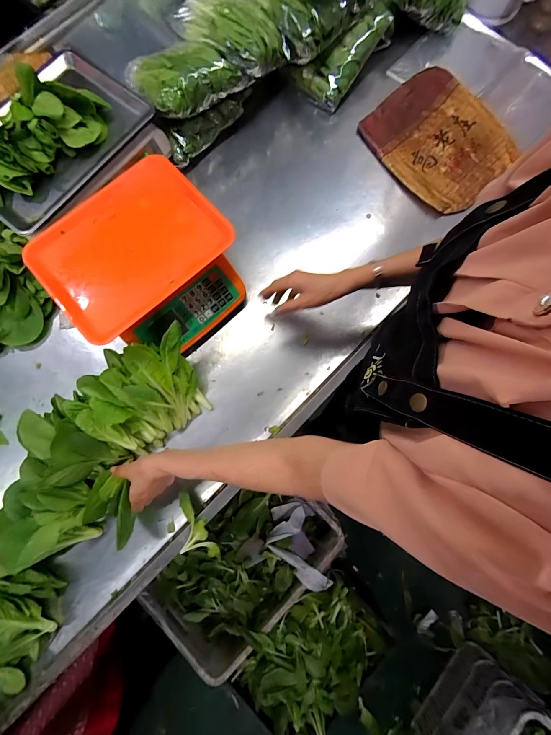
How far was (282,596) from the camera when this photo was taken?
982 millimetres

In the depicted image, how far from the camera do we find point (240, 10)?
1.903ft

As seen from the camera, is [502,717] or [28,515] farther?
[502,717]

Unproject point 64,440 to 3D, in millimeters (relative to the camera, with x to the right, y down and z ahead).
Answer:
(-315, 109, 460)

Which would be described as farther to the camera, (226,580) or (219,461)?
(226,580)

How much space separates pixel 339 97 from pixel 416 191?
0.887ft

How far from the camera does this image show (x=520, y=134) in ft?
2.83

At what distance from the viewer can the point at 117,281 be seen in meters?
0.53

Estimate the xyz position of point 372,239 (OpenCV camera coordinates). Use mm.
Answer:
(206, -273, 656)

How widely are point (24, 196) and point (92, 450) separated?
46.2 centimetres

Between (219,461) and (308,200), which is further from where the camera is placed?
(308,200)

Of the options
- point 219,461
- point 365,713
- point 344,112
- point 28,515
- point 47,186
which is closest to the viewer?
point 219,461

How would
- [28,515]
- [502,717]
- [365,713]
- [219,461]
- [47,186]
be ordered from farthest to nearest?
[365,713] → [502,717] → [47,186] → [28,515] → [219,461]

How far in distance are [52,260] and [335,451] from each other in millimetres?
549

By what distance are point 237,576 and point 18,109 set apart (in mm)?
1261

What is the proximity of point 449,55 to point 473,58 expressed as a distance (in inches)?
2.13

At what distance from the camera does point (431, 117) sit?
2.176 feet

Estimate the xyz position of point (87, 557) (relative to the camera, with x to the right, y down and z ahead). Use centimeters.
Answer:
(-33.1, 33.5, 54.5)

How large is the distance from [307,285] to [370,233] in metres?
0.27

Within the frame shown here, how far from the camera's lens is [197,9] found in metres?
0.59

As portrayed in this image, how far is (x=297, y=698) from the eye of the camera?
962 mm

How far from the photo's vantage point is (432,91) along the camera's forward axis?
65.9 cm

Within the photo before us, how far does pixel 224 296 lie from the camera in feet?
1.91
